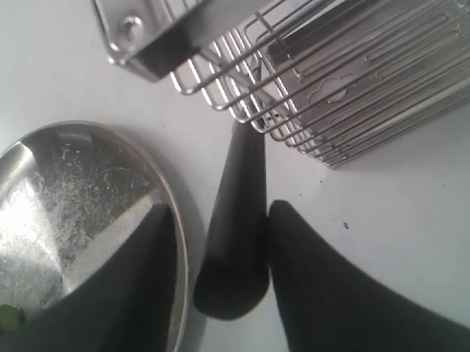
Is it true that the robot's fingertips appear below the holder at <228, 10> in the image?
Yes.
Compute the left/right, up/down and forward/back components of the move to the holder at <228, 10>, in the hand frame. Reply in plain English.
Relative to the jaws and in their own frame, the holder at <228, 10> is 4 mm right, 69 mm up and 7 mm back.
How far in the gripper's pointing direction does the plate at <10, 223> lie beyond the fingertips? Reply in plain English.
In the pointing direction, the distance still to close between the jaws and the plate at <10, 223> is 232 mm.
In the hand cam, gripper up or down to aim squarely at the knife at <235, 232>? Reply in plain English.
Going by the hand-eye camera, the hand must shift toward the knife at <235, 232> up.
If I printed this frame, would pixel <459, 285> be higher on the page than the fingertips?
No.
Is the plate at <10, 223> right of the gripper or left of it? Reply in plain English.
To line up with the plate at <10, 223>, the gripper must shift left.
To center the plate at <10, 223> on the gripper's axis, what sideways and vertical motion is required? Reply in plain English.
The alignment correction needed for the plate at <10, 223> in the tool frame is 187 mm left and 133 mm down.
